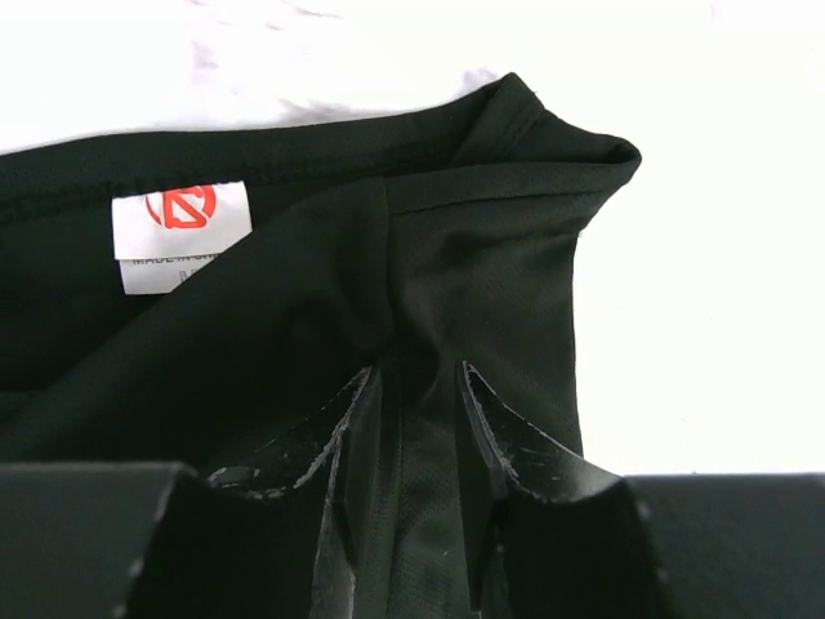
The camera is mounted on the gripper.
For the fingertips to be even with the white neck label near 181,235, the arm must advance 0.014m.
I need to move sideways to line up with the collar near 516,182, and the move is 0.031m to the right.
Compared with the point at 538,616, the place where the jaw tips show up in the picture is higher.
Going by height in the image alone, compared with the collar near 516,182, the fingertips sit lower.
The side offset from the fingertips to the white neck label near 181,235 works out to 0.058m to the left.
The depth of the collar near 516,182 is 0.152m.
